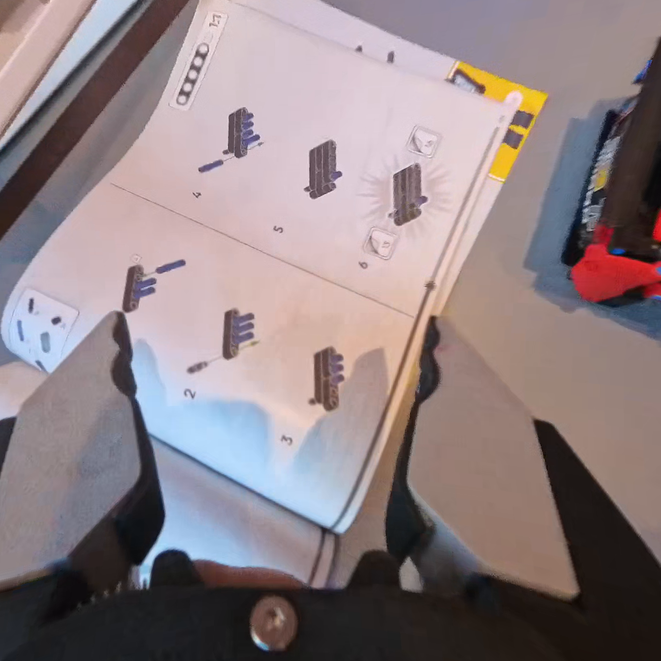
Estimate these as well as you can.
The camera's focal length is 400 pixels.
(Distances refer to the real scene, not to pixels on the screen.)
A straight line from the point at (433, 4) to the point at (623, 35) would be 10.5 cm long.
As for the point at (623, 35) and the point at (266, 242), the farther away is the point at (623, 35).
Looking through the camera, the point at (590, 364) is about 22.7 cm away.
